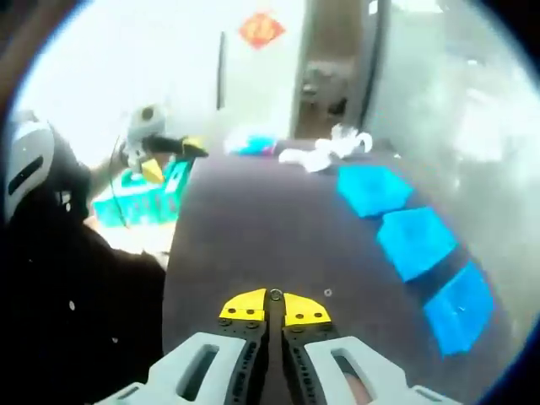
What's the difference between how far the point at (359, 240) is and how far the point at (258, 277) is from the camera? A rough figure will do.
Approximately 6 cm.
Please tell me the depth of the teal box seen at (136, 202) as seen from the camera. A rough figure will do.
Approximately 101 cm.
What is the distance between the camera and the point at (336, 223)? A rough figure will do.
Approximately 31 cm.
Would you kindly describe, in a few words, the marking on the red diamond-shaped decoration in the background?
Gold or yellowish character-like design
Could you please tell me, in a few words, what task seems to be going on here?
Picking up small ring-shaped parts
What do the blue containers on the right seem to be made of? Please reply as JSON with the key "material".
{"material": "plastic"}
